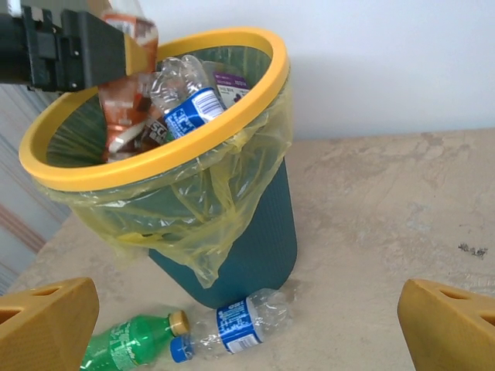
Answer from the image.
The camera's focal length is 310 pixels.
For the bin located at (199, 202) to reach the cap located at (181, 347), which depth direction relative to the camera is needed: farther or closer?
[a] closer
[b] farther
b
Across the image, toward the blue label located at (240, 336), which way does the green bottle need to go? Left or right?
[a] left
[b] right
b
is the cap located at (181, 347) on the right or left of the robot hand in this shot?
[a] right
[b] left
b
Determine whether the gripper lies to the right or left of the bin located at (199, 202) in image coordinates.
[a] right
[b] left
a
